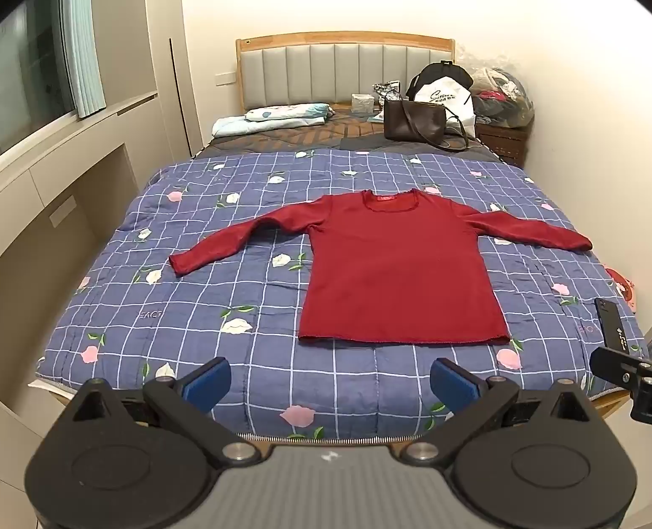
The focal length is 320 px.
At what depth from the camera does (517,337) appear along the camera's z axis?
493 millimetres

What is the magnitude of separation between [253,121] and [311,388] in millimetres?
1575

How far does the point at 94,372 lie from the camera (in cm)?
46.4

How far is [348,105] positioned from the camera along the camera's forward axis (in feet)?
6.36

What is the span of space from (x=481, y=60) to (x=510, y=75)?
0.24 metres

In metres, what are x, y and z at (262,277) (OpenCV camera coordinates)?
(-0.133, 0.027, 0.651)

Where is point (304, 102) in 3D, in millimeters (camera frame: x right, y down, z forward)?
(-147, -1110, 1938)

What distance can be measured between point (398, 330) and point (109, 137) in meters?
1.62

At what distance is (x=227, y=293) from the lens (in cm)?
62.0

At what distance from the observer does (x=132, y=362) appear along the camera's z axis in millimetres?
484

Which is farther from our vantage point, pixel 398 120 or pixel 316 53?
pixel 316 53

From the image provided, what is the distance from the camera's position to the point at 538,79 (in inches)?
62.81

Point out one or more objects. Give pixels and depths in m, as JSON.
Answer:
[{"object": "checked quilt", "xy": [201, 312], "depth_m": 0.573}]

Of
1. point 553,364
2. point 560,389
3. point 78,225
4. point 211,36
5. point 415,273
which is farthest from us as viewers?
point 211,36

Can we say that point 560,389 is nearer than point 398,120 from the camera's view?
Yes

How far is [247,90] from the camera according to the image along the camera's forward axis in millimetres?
1879

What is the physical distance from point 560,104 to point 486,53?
707 millimetres

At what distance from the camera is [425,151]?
1.25m
